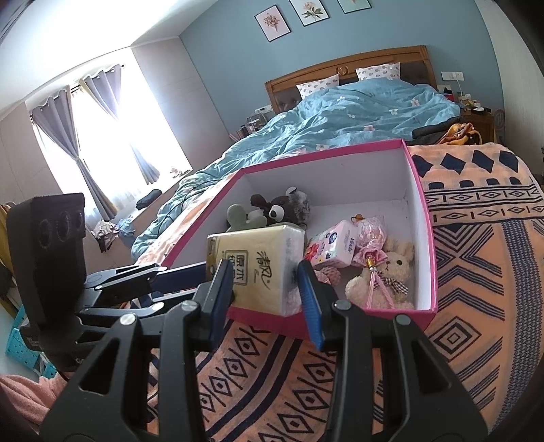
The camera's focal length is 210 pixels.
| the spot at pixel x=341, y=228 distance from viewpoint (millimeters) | 222 |
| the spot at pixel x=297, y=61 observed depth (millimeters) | 1736 |
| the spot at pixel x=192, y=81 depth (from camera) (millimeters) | 2350 |
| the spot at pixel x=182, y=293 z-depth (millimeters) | 116 |
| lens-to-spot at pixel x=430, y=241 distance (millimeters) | 115 |
